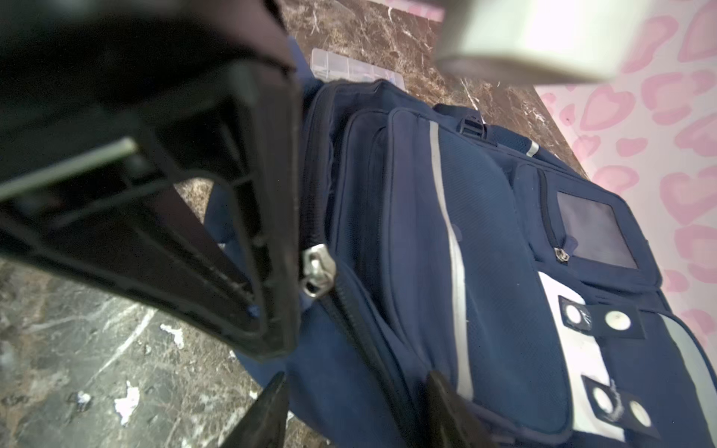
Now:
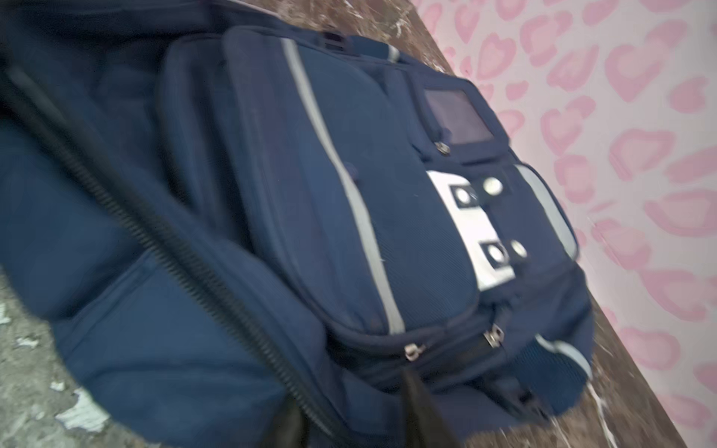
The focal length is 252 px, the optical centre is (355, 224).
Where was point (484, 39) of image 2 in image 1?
[597, 86]
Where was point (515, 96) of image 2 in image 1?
[631, 150]
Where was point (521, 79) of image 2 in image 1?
[642, 133]
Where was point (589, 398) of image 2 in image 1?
out of view
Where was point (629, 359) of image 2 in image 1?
out of view
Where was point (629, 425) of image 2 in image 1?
out of view
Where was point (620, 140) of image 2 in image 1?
out of view
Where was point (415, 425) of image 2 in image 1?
on the gripper
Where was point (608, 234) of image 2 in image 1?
out of view
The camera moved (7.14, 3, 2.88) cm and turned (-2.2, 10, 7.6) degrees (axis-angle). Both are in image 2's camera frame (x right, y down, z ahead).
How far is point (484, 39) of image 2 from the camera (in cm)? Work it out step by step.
Match in image 1: (597, 86)
Lens distortion: small, but non-square pixels can throw off triangulation
Estimated depth ≈ 48.1 cm
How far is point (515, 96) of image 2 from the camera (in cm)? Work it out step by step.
Match in image 1: (631, 150)
Lens distortion: small, but non-square pixels can throw off triangulation
Estimated depth ≈ 45.2 cm
